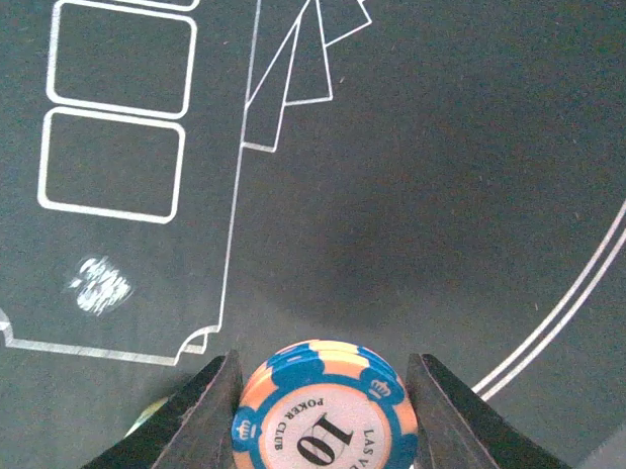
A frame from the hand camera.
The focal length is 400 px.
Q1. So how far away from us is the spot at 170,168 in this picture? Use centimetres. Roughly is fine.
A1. 13

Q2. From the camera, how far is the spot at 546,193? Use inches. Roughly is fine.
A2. 6

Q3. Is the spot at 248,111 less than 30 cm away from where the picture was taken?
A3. Yes.

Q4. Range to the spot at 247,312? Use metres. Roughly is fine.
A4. 0.14

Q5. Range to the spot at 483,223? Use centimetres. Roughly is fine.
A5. 14

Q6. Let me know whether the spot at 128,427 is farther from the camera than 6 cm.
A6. Yes.

